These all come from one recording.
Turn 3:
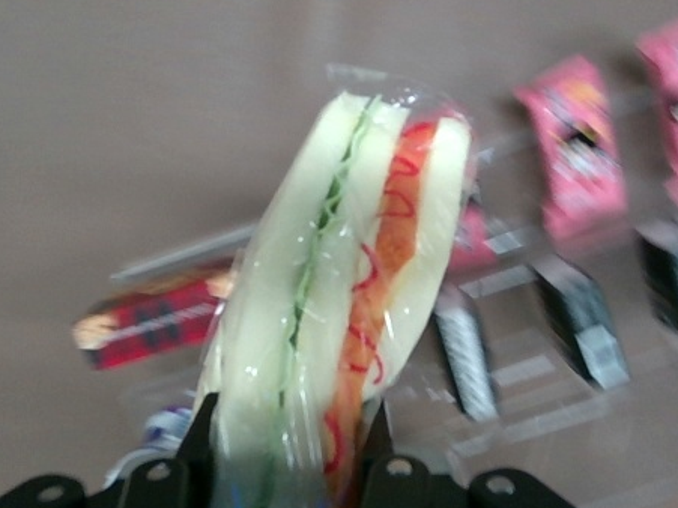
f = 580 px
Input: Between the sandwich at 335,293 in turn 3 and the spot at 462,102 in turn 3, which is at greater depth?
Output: spot at 462,102 in turn 3
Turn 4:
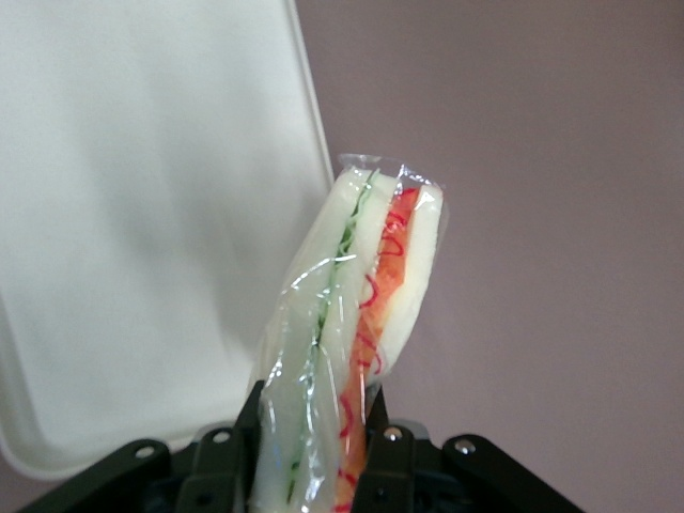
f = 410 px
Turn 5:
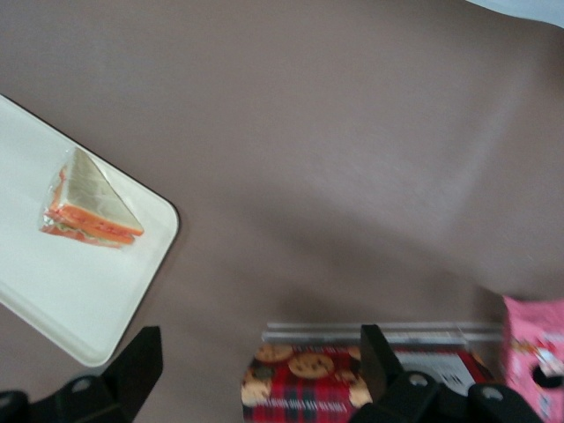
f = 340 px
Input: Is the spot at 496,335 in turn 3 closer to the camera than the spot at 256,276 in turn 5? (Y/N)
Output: N
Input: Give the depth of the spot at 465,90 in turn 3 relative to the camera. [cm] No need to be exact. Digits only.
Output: 48
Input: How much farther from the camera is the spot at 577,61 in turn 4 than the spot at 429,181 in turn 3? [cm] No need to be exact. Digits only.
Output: 17
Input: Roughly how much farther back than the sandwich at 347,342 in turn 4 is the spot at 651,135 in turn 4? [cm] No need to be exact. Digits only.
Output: 20
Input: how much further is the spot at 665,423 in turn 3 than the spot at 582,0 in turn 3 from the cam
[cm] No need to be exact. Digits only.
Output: 8
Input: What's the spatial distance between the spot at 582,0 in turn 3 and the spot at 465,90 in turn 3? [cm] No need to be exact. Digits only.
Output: 12
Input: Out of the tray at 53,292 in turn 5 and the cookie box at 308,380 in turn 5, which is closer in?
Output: cookie box
